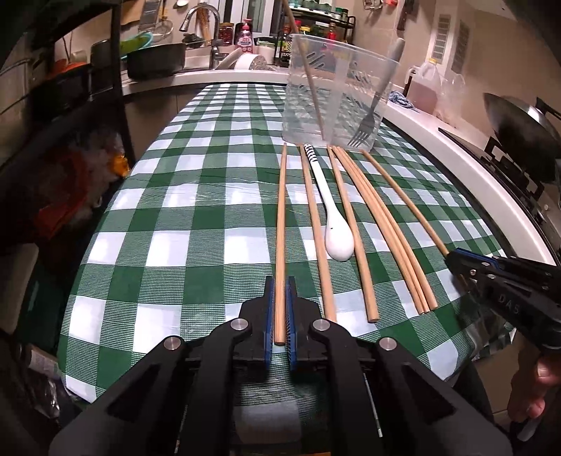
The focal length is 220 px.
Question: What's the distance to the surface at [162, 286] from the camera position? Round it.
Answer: 12 centimeters

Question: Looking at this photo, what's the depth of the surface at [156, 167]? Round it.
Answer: 21 centimeters

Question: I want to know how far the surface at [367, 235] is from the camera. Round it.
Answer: 17 centimeters

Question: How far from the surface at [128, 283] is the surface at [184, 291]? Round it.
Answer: 4 centimeters

